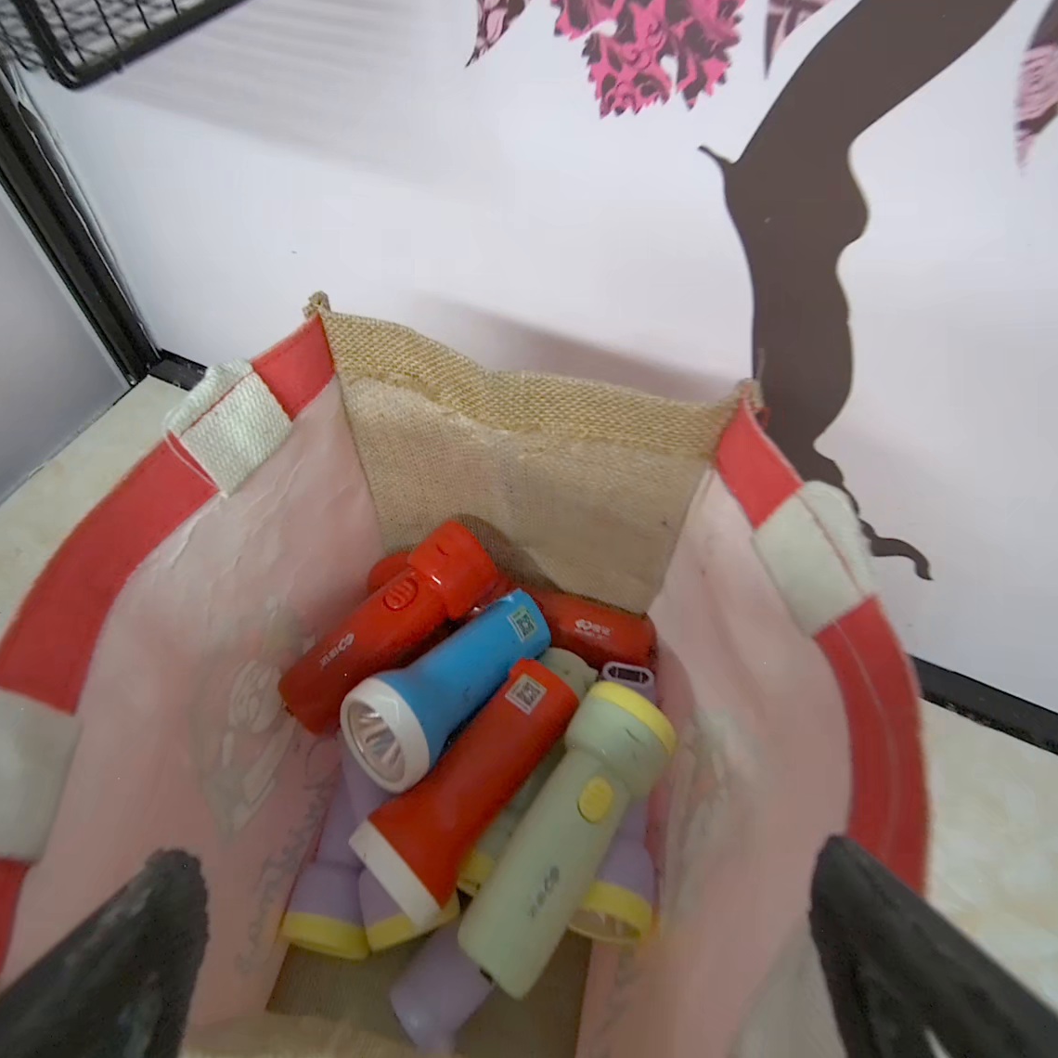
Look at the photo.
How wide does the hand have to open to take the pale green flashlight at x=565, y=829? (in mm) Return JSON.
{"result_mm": 37}
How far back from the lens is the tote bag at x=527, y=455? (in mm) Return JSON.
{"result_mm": 266}
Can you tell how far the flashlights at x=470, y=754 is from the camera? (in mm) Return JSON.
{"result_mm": 286}
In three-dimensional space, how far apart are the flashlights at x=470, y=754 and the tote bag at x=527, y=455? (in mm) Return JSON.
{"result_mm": 130}
